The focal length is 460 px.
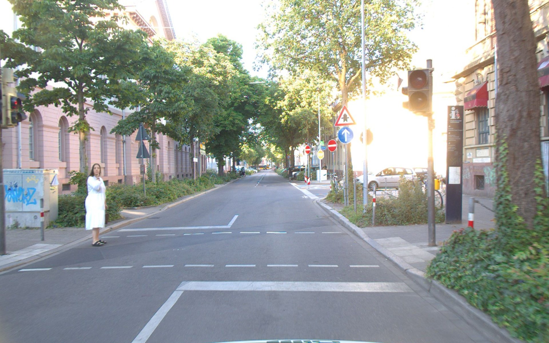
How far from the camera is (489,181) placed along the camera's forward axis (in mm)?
17832

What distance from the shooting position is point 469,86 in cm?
1977

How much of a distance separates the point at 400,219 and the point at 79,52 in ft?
40.3

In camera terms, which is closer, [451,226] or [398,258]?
[398,258]

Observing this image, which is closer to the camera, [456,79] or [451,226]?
[451,226]

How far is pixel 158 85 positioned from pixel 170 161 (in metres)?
28.8

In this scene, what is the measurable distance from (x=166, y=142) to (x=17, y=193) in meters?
37.0

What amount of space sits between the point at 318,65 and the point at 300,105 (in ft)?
101

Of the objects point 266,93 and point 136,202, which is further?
point 266,93

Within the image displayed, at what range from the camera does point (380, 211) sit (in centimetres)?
1223

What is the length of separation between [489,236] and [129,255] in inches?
243

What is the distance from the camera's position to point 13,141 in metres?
20.5

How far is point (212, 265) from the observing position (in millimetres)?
7560

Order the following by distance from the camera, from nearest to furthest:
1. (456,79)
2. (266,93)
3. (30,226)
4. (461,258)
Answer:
(461,258) < (30,226) < (456,79) < (266,93)

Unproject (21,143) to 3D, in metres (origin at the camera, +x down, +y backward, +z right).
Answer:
(-1.07, -20.95, -11.69)

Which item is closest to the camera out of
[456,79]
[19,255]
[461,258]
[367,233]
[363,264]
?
[461,258]

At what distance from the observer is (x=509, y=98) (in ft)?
16.6

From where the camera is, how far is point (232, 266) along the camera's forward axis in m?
7.40

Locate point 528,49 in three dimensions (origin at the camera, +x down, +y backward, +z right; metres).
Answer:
(-1.22, -4.93, 2.66)

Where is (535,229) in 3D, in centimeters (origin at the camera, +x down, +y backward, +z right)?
(63, -494, 275)

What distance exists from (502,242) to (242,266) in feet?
12.6

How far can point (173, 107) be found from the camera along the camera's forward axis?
2235 centimetres

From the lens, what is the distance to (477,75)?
62.1 ft
